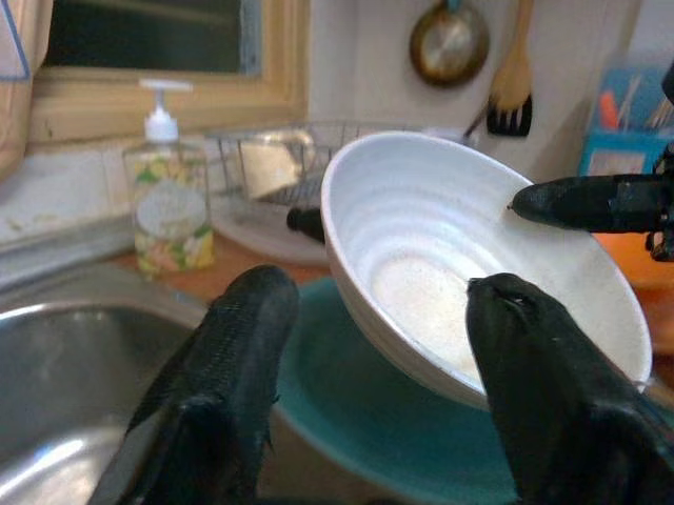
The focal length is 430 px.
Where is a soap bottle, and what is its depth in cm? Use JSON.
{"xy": [166, 170], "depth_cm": 39.7}
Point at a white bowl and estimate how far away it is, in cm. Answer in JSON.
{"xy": [417, 220], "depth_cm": 26.0}
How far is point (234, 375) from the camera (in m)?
0.06
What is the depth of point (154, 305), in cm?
36.9
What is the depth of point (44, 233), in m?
0.43
